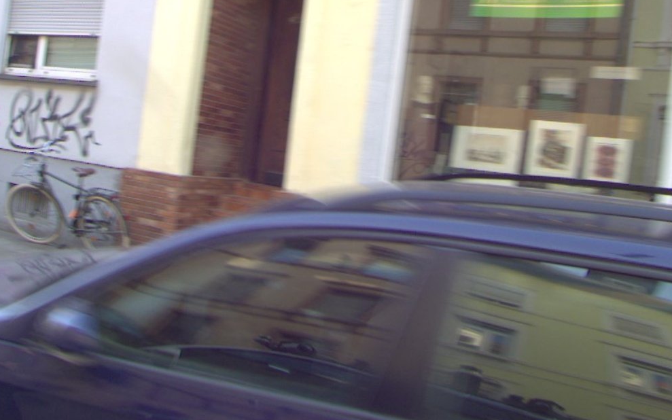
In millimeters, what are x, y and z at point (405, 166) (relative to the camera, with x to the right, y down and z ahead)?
(635, -394, 6292)

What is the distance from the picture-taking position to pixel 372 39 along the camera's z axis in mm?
5780

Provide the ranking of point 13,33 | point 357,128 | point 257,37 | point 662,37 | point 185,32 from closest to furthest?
point 357,128 → point 185,32 → point 257,37 → point 13,33 → point 662,37

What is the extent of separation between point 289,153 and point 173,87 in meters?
1.50

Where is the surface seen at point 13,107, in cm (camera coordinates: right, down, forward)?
(-395, -120, 788)

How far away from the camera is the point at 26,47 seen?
8.15 meters

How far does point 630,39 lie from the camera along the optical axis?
31.0 ft

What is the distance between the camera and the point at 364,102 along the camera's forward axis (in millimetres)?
5823

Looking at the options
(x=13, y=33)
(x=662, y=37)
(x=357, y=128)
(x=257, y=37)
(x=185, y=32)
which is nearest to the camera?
(x=357, y=128)

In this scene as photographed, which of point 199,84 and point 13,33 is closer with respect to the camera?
point 199,84

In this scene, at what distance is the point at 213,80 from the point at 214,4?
29.7 inches

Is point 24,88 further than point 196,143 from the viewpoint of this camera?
Yes

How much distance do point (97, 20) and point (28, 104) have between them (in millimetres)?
1331

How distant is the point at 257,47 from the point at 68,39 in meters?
2.32

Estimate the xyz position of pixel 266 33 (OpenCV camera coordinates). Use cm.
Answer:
(-80, -193, 747)

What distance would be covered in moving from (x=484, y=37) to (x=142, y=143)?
594 centimetres

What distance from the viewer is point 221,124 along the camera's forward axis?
718 centimetres

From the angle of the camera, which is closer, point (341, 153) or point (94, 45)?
point (341, 153)

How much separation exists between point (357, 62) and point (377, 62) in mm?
215

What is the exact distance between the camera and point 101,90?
285 inches

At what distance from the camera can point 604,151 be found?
5.36 meters

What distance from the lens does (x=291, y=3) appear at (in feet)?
24.6

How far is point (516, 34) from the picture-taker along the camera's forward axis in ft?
34.6
